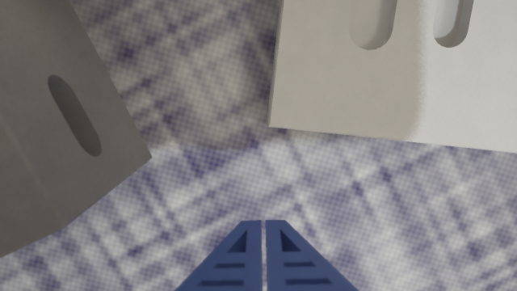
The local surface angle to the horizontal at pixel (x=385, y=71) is 0 deg.
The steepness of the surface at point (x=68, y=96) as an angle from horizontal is 8 deg.
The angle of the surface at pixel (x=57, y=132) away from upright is 0 deg.
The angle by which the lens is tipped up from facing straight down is 10 deg.
